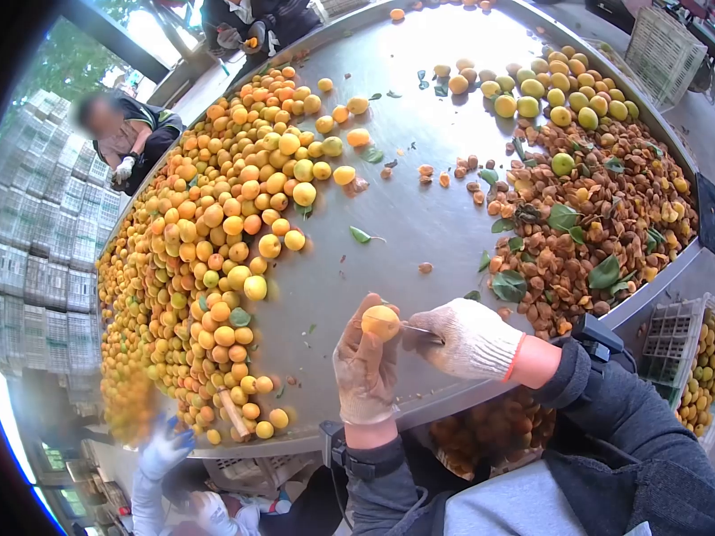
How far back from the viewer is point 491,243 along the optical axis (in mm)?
389

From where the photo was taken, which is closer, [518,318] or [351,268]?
[518,318]

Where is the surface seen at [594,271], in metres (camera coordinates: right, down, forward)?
(0.342, 0.004, 0.289)

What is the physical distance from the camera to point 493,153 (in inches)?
16.59

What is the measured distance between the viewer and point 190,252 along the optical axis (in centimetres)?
54.0

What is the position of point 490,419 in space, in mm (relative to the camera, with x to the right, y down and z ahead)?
(276, 331, 476)

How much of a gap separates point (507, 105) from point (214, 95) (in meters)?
2.821

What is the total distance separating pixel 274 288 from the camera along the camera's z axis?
531 millimetres

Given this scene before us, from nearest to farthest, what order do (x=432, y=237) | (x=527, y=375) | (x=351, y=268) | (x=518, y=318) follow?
(x=527, y=375)
(x=518, y=318)
(x=432, y=237)
(x=351, y=268)

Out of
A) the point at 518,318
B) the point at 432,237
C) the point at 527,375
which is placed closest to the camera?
the point at 527,375

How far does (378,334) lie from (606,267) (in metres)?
0.348

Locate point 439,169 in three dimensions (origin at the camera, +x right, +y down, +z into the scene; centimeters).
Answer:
(14.0, -17.3, 44.4)

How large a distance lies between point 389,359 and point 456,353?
9.4cm

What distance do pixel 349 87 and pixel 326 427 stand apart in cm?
70.4

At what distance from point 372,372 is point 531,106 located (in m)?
0.533

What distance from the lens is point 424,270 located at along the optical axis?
0.424m

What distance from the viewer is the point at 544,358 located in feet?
0.676

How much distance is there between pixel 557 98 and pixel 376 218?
0.451m

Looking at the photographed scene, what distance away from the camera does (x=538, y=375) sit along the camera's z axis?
0.209m

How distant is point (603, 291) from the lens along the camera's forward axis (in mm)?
282

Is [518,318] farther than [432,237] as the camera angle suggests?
No

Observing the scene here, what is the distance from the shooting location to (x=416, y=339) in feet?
0.925

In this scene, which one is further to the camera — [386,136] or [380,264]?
[386,136]
